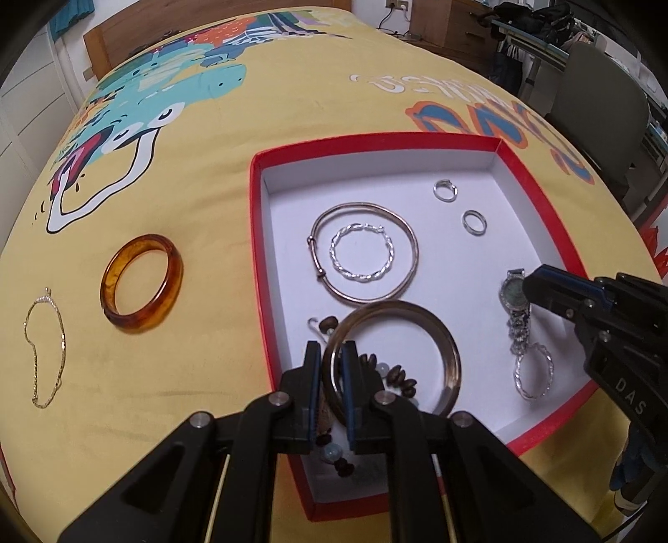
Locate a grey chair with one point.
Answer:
[601, 121]

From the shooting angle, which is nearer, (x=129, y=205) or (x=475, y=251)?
(x=475, y=251)

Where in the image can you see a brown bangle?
(451,359)

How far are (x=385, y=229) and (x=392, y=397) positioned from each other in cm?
11.3

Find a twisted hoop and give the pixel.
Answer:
(390, 250)

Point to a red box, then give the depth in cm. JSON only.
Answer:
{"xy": [256, 233], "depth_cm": 13.0}

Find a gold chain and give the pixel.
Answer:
[59,342]

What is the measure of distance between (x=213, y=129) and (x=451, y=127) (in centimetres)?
26.3

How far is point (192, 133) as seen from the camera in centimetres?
22.2

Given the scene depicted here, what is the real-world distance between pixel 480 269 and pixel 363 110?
204 mm

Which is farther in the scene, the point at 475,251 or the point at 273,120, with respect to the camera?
the point at 273,120

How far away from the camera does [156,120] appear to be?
0.26 m

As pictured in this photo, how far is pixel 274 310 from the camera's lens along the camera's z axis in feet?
0.42

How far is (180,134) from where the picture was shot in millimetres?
224

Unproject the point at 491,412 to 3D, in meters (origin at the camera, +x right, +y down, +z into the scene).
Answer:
(0.095, 0.077, 0.114)

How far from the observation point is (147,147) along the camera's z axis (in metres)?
0.22

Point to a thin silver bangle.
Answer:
(413, 242)

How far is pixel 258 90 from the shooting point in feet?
0.90

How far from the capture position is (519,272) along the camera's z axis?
0.440ft

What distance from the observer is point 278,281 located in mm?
148

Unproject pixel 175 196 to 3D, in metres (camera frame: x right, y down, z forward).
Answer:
(-0.133, -0.073, 0.181)

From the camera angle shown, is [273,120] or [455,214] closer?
[455,214]
